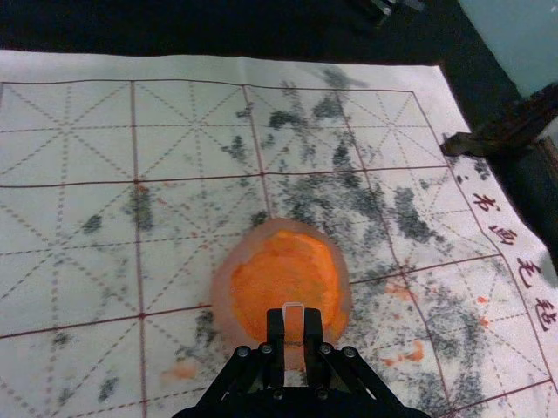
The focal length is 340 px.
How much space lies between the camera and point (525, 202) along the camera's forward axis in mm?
343

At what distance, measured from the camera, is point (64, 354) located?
0.656 feet

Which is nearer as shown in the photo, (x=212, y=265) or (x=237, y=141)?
(x=212, y=265)

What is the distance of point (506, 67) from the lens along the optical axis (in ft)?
1.457

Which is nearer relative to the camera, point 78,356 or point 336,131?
point 78,356

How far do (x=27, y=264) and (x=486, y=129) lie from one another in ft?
1.283

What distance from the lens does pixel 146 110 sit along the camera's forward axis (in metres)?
0.288

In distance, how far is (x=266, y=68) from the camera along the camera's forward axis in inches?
13.58

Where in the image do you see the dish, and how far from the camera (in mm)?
[223, 305], 217 mm

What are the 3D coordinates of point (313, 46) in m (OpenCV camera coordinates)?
(0.041, -0.180, 0.378)

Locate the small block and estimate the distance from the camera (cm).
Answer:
(293, 315), 15.2 cm

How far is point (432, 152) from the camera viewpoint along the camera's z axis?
0.348m

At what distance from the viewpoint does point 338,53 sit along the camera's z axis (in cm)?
38.3

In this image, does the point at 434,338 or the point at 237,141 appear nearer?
the point at 434,338

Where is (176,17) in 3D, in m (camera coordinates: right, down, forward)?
(-0.102, -0.195, 0.346)

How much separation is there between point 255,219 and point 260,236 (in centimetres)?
2.5

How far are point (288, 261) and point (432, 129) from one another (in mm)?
234

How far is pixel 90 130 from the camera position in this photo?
26.8 cm

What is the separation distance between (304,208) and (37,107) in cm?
22.6
